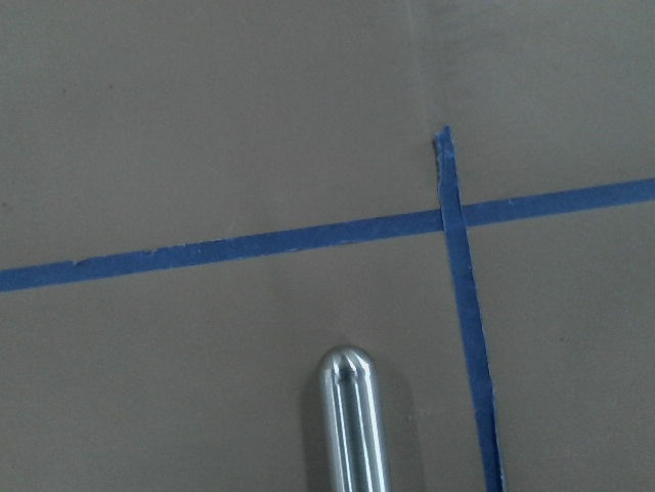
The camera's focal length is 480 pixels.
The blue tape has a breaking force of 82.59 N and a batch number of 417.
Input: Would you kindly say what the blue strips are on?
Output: On a flat, greyish surface.
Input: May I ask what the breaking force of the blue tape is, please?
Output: 82.59 N
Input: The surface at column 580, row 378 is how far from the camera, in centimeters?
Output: It's 20.4 cm away.
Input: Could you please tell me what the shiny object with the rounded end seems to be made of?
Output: It seems to be made of smooth, polished metal.
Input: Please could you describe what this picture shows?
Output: A shiny, round-ended metal object extends in from the bottom edge over a greyish surface marked with two crossing strips of blue tape.
